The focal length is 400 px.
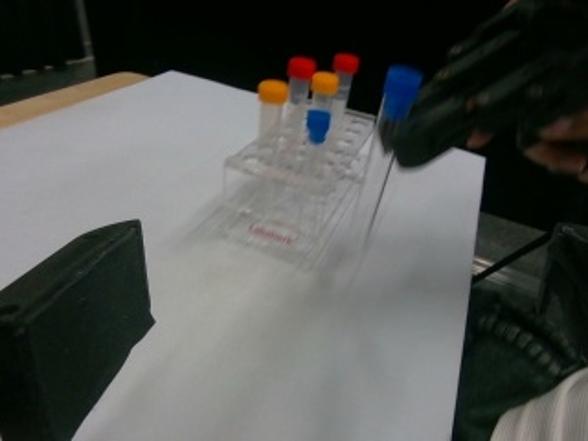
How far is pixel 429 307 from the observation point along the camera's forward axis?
11.46 inches

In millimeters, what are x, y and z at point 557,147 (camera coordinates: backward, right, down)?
(-231, 157, -43)

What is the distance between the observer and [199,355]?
241 mm

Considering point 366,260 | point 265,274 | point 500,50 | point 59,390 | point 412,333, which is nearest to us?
point 59,390

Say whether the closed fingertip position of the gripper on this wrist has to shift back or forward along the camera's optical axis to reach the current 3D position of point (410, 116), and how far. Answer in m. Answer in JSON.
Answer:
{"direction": "forward", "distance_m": 0.090}

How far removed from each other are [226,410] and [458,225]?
0.903 feet

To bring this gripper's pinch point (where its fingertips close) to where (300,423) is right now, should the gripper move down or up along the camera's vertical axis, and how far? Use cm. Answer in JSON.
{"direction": "down", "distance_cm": 10.2}

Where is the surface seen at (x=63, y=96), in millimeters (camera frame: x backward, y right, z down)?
(-575, -328, -177)

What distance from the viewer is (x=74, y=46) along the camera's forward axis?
7.658 feet

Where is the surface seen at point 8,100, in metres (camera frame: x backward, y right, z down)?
(-1.912, -1.350, -0.569)

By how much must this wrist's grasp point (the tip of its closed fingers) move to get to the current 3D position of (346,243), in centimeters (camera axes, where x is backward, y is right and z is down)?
(-23.0, 3.2, 1.2)

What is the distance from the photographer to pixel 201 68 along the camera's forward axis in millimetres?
1229

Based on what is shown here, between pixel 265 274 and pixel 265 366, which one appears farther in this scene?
pixel 265 274

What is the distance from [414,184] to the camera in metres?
0.439

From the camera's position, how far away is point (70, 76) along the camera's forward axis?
7.334 feet

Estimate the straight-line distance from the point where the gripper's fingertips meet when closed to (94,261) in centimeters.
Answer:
6.3

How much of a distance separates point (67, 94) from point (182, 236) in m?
0.395

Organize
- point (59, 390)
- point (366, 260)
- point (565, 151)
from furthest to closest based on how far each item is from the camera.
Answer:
point (366, 260)
point (565, 151)
point (59, 390)

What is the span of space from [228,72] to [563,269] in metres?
1.212

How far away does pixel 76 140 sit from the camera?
1.438 feet

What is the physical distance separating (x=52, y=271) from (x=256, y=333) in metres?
0.201

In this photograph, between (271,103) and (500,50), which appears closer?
(500,50)

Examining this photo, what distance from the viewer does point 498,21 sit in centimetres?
21.6

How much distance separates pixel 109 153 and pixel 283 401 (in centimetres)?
32.3

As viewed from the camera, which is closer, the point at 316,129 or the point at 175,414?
the point at 175,414

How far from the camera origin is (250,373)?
23.5cm

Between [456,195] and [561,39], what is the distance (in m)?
0.253
